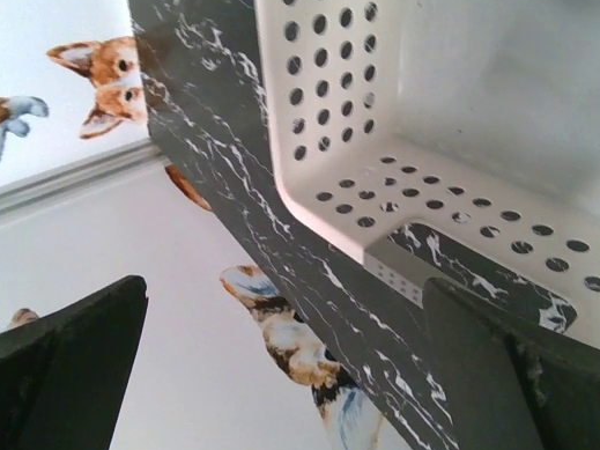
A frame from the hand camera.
Prompt: What's the range from the camera to pixel 53,76?
Response: 57.7 cm or so.

Prompt: Which object lies further away from the lens, pixel 558,248 or pixel 90,204?
Response: Pixel 90,204, I'd say.

Prompt: How far does the camera sit from pixel 394,256?
Response: Maybe 19.5 cm.

Prompt: Compute the depth of pixel 472,390 in camera coordinates.
Response: The depth is 11.1 cm.

Prompt: Does pixel 565,24 appear closer to the camera than pixel 175,324 in this picture?
Response: Yes.

Prompt: What is the Euclidean distance between pixel 175,324 and pixel 53,76?
Response: Best guess: 35.7 cm.

Prompt: Tell me the distance between pixel 394,256 and pixel 565,24.
Response: ~11.0 cm

